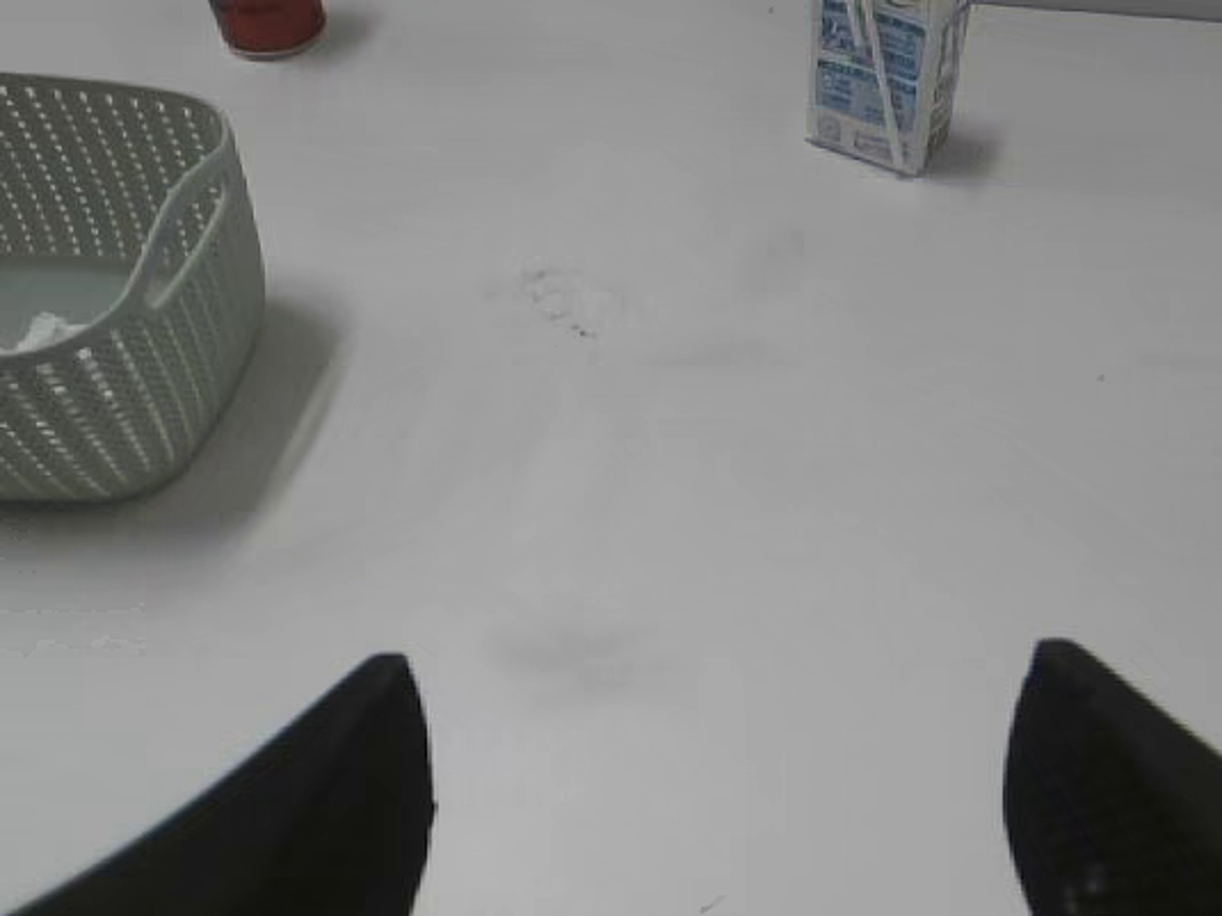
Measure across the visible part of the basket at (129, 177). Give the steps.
Physical span ~ 16.1 cm
Opposite edges: (131, 87), (131, 494)
Span in pixels = 494 - 87 = 407 px
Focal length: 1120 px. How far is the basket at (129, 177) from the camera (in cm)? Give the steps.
Distance = focal length * physical span / span in pixels = 1120 * 16.1 / 407 = 44.3 cm
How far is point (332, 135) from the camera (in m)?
0.559
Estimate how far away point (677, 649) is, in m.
0.369
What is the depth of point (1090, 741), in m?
0.099
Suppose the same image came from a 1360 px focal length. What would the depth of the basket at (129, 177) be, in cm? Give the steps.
Distance = focal length * physical span / span in pixels = 1360 * 16.1 / 407 = 53.8 cm
